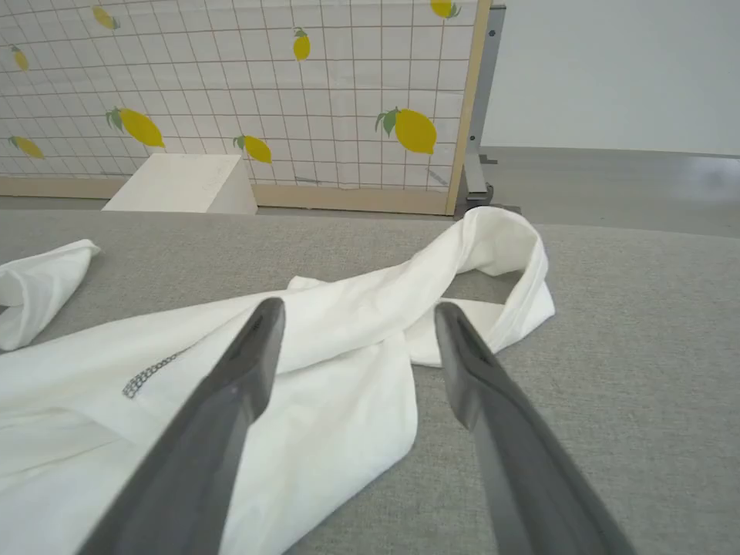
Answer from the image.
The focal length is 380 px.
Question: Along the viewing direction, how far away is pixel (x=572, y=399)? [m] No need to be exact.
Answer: Depth: 0.21 metres.

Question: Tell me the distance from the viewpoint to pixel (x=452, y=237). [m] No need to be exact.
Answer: It's about 0.25 metres away.

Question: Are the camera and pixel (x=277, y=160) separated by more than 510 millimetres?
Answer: yes

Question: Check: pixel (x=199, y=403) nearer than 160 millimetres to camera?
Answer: yes

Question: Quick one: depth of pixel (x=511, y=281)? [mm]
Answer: It's about 274 millimetres away.

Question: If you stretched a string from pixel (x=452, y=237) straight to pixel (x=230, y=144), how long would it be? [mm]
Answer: Close to 699 millimetres.

